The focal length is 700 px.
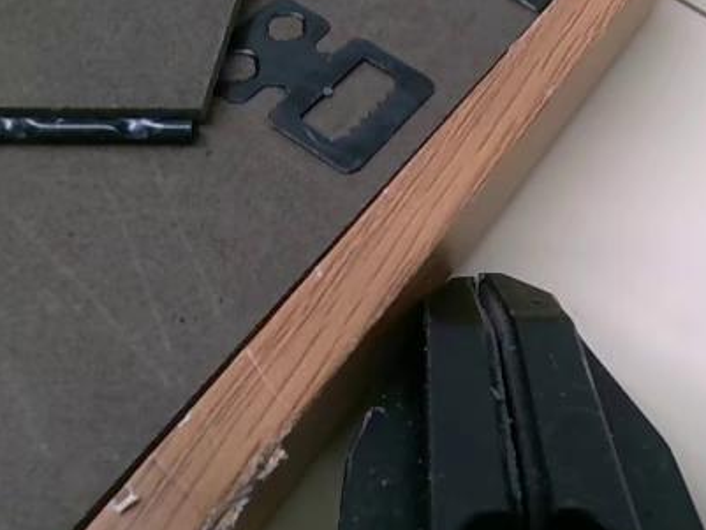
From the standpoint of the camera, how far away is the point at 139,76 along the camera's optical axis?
0.099m

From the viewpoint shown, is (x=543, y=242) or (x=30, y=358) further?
(x=543, y=242)

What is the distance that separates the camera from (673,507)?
58 mm

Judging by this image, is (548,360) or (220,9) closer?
(548,360)

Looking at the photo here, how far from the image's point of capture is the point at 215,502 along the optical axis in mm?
69

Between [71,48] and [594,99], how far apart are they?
94mm

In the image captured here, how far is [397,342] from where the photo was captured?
3.49 inches

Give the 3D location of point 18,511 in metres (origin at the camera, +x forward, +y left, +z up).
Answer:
(0.072, 0.033, -0.024)

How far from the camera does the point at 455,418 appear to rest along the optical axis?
0.064 meters

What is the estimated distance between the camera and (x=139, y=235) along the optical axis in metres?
0.089

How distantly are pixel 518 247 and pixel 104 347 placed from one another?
0.222 feet

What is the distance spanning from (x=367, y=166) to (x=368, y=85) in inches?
0.61

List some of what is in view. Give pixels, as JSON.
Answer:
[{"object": "sawtooth hanger", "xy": [326, 95]}]

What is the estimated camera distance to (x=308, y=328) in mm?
79

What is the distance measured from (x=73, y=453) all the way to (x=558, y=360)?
0.051 meters

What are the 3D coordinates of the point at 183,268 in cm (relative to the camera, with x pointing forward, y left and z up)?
(8.6, 2.0, 0.0)

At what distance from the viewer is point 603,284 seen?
0.111 m
